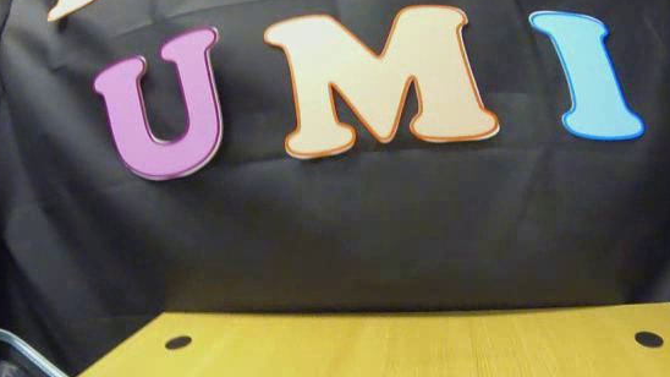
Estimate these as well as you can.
Input: Is the spot at pixel (462, 307) more than 0.3 m from where the picture was taken?
Output: Yes.
Input: Along the viewing direction, how far away is the spot at pixel (388, 282) (m)?
Output: 0.686
Input: I want to know how far the spot at pixel (543, 273) is from the camera. (Unit: m)
Output: 0.648
Input: Measure the spot at pixel (410, 32) to the spot at pixel (135, 348), straight line. (Unit: m)
Output: 0.837
Input: Find the distance between the spot at pixel (135, 348) and the camera. (Unit: m)
Output: 0.609
Input: For this image, determine the depth of the spot at pixel (536, 223). (Unit: m)
Output: 0.648
